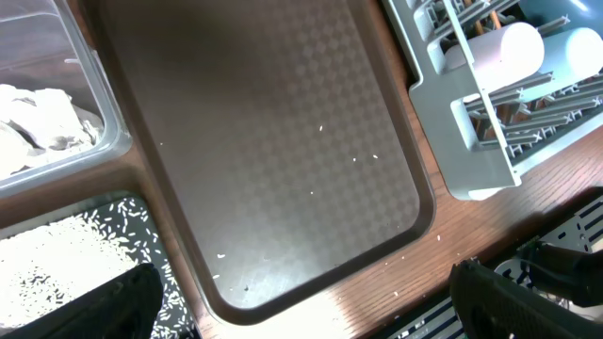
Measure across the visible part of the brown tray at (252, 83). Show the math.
Physical size: about 29.9 cm
Edges: (152, 168), (389, 75)
Size in pixels = sqrt((389 - 152)^2 + (168 - 75)^2) = 255 px
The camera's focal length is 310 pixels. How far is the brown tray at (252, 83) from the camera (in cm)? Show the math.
Depth = focal length * physical size / size in pixels = 310 * 29.9 / 255 = 36.3 cm
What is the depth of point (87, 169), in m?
0.302
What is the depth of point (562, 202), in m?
0.473
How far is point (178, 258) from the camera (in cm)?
32.1
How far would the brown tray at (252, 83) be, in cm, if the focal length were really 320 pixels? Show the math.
Depth = focal length * physical size / size in pixels = 320 * 29.9 / 255 = 37.5 cm
